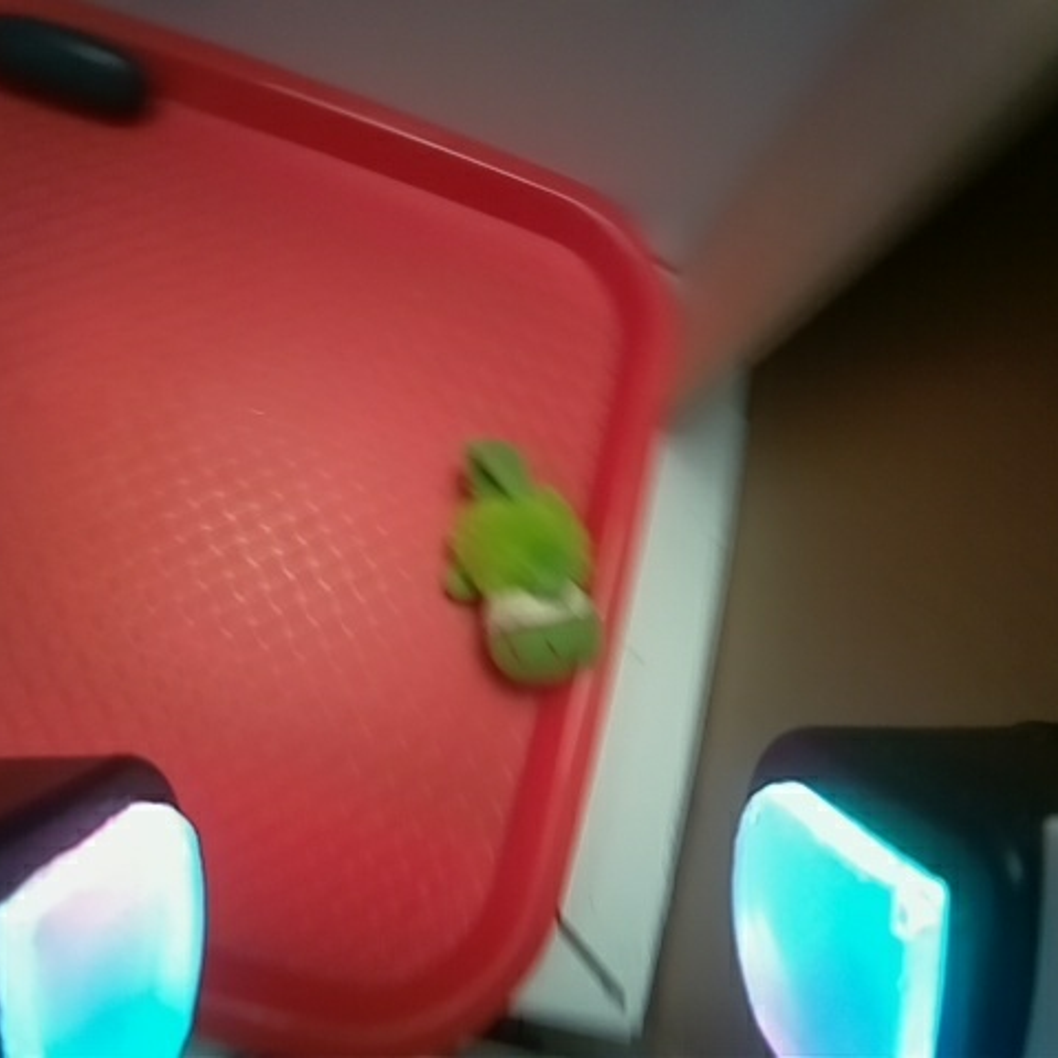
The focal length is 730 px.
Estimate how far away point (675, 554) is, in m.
0.265
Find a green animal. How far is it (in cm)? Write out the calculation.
Location: (519, 545)
Endpoints: (501, 440), (533, 683)
Size in pixels = √((533 − 501)² + (683 − 440)²) = 245 px
Physical size ≈ 8.2 cm
Depth = focal length × physical size ÷ size in pixels = 730 × 8.2 ÷ 245 = 24.4 cm
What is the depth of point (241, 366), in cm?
24.7
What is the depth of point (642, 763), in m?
0.243
